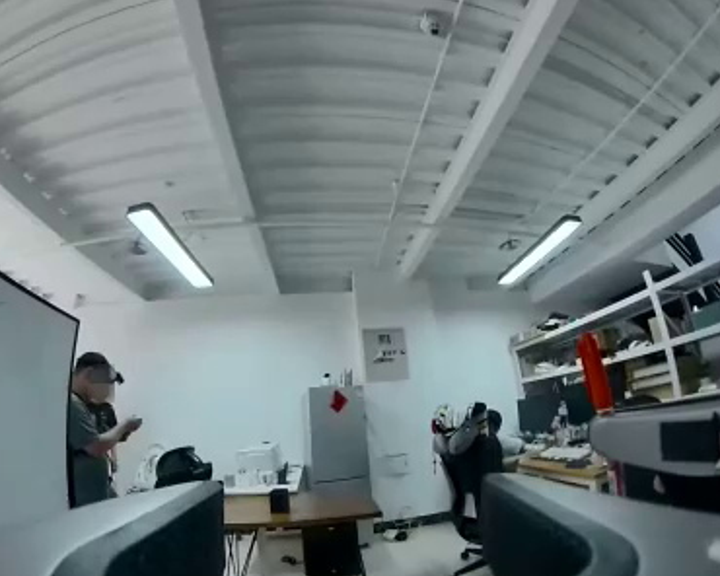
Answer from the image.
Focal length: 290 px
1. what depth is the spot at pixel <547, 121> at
166 cm.
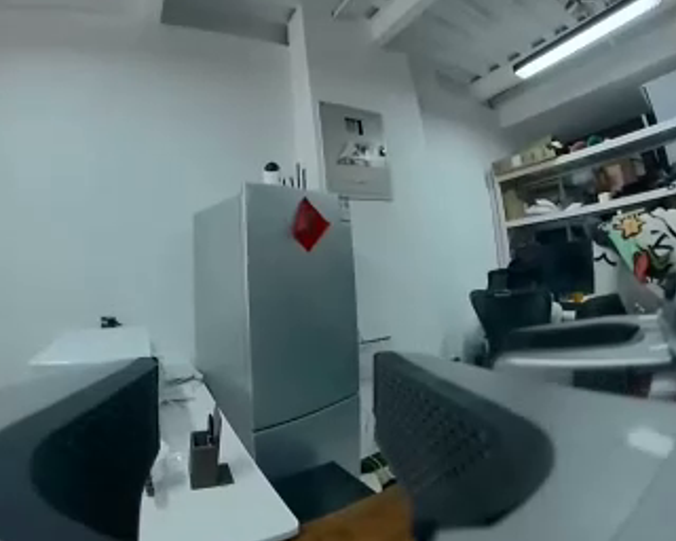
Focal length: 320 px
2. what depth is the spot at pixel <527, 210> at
263 cm.
